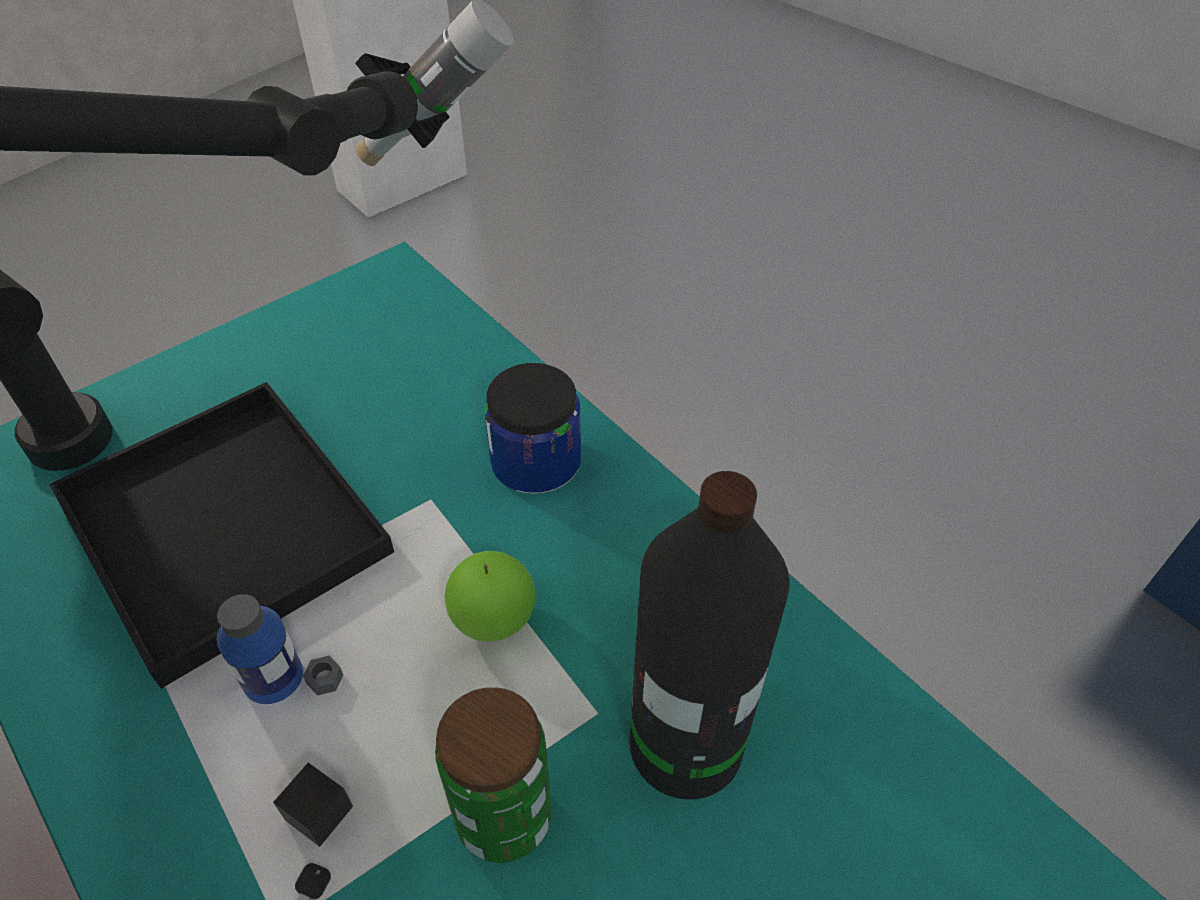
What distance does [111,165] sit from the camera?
2.90 meters

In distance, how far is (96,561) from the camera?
2.682 ft

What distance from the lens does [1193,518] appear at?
2.03 m

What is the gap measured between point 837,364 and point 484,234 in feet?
3.44

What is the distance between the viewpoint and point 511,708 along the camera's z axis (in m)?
0.61

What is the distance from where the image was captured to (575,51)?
3.40m

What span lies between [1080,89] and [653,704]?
3.23 meters

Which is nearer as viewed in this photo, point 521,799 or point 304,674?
point 521,799

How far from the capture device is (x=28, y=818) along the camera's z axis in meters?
1.60

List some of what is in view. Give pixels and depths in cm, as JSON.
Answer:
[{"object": "key", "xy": [312, 882], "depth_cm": 66.6}]

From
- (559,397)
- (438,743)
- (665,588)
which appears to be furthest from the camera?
(559,397)

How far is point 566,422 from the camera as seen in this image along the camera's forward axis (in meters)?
0.85

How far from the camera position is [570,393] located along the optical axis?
85.3 cm

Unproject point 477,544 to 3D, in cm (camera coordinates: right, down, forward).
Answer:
(-11.1, 8.6, 86.1)

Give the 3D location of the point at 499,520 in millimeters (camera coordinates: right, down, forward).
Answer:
(-93, 65, 879)

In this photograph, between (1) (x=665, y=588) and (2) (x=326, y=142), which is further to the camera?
(2) (x=326, y=142)

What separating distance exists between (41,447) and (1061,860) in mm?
927

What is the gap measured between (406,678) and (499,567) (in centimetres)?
11.9
